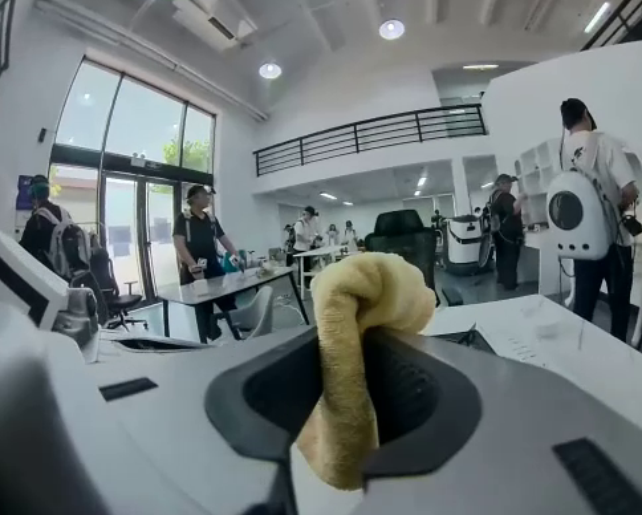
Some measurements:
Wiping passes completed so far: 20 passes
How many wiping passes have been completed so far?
So far, 20 passes have been completed.
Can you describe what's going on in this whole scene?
A gripper in the foreground has hold of a soft yellow cloth, inside a bright white room with a high ceiling and tall windows. Several people in caps stand around the room near white desks and shelves, some of them wearing backpacks. A balcony with a black railing runs along the upper level.
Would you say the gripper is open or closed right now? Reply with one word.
Closed
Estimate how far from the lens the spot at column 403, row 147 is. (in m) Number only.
3.68
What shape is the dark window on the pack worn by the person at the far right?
It is round.
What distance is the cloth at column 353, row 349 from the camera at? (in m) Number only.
0.09
